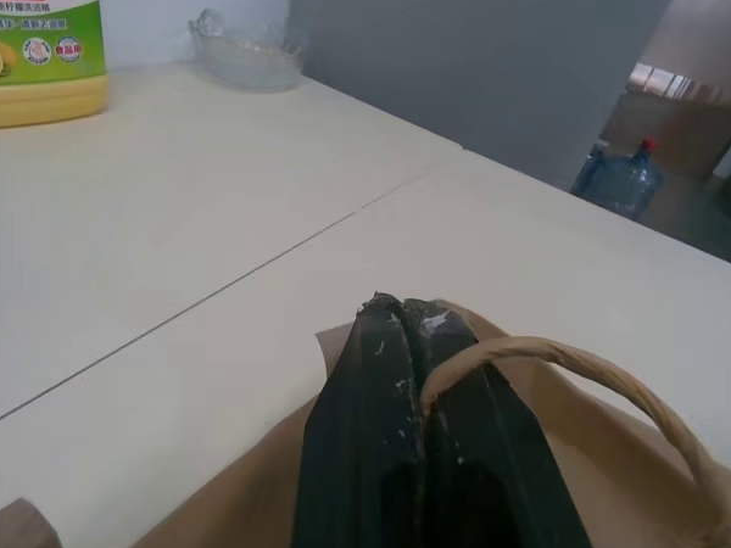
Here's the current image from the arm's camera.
> camera to the surface at [26, 62] distance pls
Report lengths in cm.
40.5 centimeters
> Camera-to-surface at [428, 385] range (cm)?
6.5 centimeters
> How far from the camera would you say the surface at [302, 90] is (cm)?
70.9 centimeters
> Looking at this photo, is the surface at [4, 101] farther from the camera than the surface at [453, 183]?
no
> Is the surface at [67, 49] farther from the camera than the surface at [491, 172]?
no
> Measure how far the surface at [428, 385] and the surface at [491, 172] are from each other. Report lengths in cm.
57.8 centimeters
> how far is the surface at [67, 49] from the surface at [302, 90] in real life
Report lengths in cm.
34.2 centimeters
